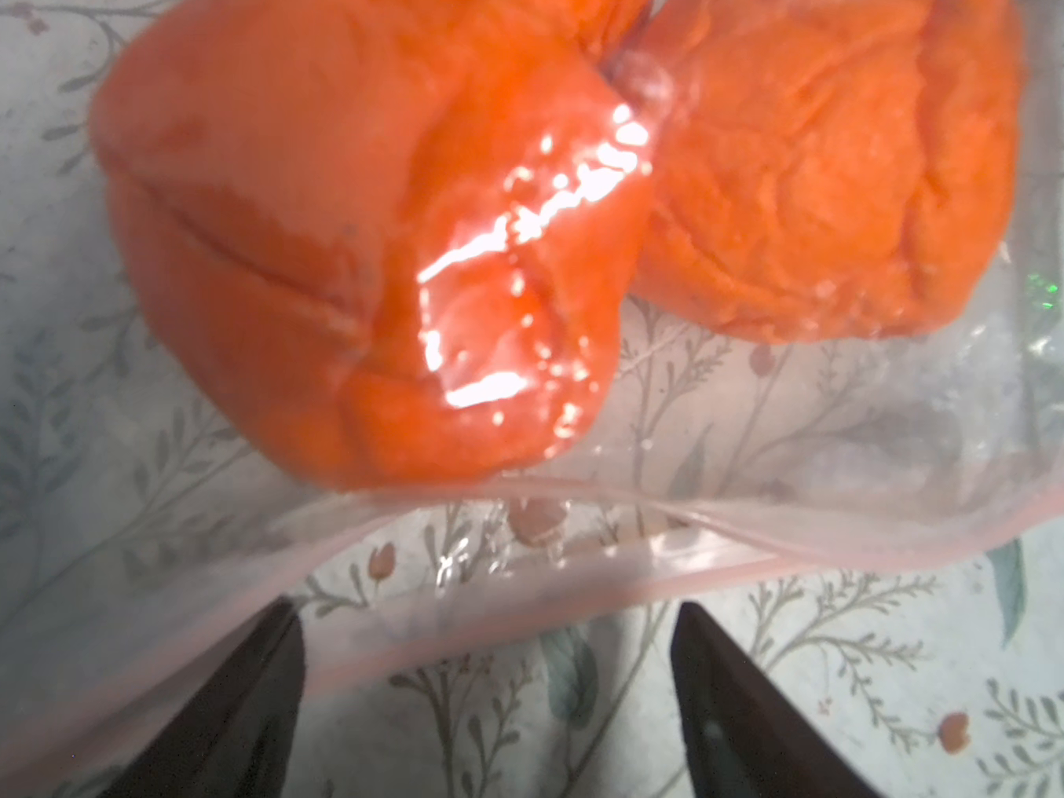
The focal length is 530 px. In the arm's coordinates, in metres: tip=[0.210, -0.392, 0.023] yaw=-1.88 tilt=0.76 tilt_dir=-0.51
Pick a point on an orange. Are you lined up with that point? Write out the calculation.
Orange: at (377, 168)
Where the gripper would land if lowered vertically: (476, 617)
Error right in the image: about -0.022 m
Error up in the image: about 0.060 m
Image right, in the arm's axes = (cos(yaw), sin(yaw)) = (cos(-1.88), sin(-1.88)) = (-0.304, -0.953)
Image up, in the arm's axes = (-sin(yaw), cos(yaw)) = (0.953, -0.304)
Move = error right * image right + error up * image up = -0.022 * (-0.304, -0.953) + 0.060 * (0.953, -0.304) = (0.064, 0.003) m
Target = tip + move = (0.210, -0.392) + (0.064, 0.003) = (0.274, -0.389) m
Distance to move = sqrt(0.064^2 + 0.003^2) = 0.064 m
Lined up (within 0.02 m)? 0.064 >= 0.02, so no
